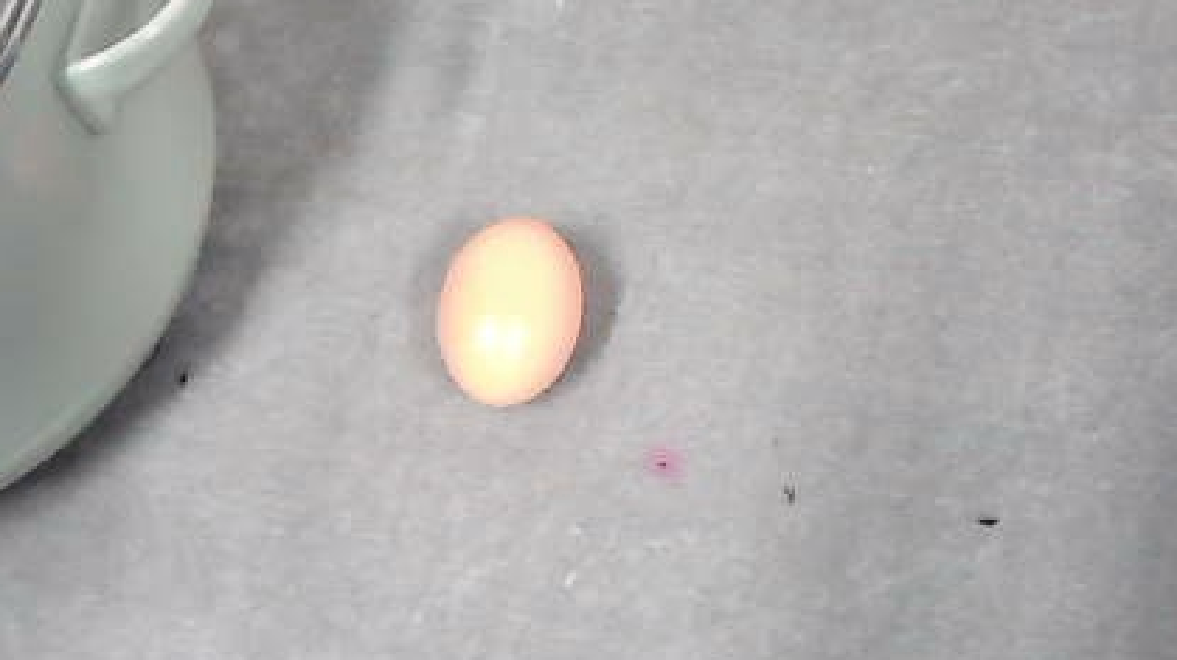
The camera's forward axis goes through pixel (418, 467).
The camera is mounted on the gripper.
<question>Report the vector from the camera to the egg as three numbers in cm, with axes x right, y down, z forward.</question>
<answer>2.7, -4.9, 36.4</answer>
